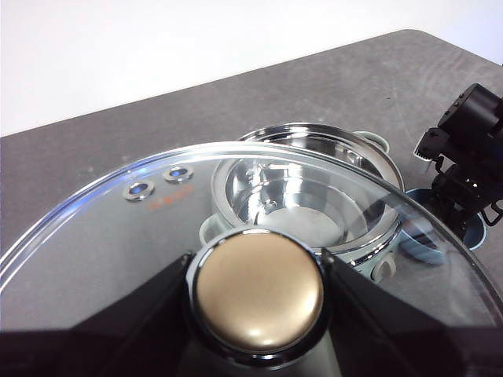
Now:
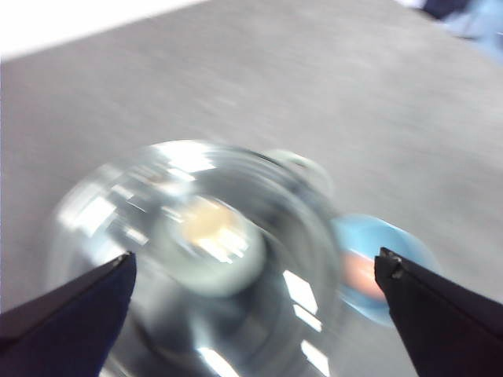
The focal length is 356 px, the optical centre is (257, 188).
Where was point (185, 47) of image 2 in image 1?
[287, 85]
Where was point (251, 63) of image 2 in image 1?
[335, 94]
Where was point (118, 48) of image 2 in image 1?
[240, 85]
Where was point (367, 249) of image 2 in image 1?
hidden
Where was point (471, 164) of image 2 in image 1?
out of view
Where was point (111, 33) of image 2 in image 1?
[235, 77]
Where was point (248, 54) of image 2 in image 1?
[334, 89]
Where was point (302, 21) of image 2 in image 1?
[379, 68]
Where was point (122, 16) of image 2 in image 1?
[244, 66]
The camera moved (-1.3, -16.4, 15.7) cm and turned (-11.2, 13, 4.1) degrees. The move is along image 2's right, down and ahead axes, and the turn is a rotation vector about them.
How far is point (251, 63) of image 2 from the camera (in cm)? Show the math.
Same point in image 1: (335, 94)
Lens distortion: small
Corrected for the turn = (335, 94) rotated by (11.2, -13, -4.1) degrees = (246, 15)
Shift in y = 15 - 63 = -48 px
Pixels from centre = 15 - 188 = -173 px
Depth = (focal length × move down - pixels from centre × move ahead) / shift = (356 × (-16.4) - (-173) × 15.7) / (-48) = (-5838.4 - (-2716.1)) / (-48) = -3122.3 / (-48) = 65.0 cm
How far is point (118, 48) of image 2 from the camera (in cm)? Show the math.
Same point in image 1: (240, 85)
Lens distortion: small
Corrected for the turn = (240, 85) rotated by (11.2, -13, -4.1) degrees = (140, 2)
Shift in y = 2 - 48 = -46 px
Pixels from centre = 2 - 188 = -186 px
Depth = (focal length × move down - pixels from centre × move ahead) / shift = (356 × (-16.4) - (-186) × 15.7) / (-46) = (-5838.4 - (-2920.2)) / (-46) = -2918.2 / (-46) = 63.4 cm
